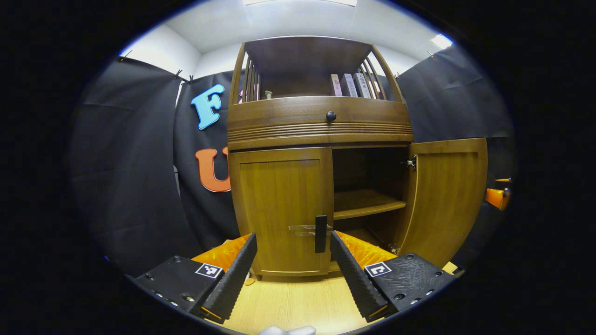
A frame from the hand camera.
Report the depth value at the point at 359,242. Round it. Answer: Its depth is about 11cm.
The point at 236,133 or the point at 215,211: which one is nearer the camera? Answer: I'd say the point at 236,133.
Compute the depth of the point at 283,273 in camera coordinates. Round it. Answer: Depth: 42cm.
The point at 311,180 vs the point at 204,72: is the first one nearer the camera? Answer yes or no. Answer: Yes
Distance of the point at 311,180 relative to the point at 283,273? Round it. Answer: Looks like 42cm.
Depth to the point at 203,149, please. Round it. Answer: 79cm or so.
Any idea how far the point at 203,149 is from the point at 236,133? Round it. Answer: Close to 60cm.
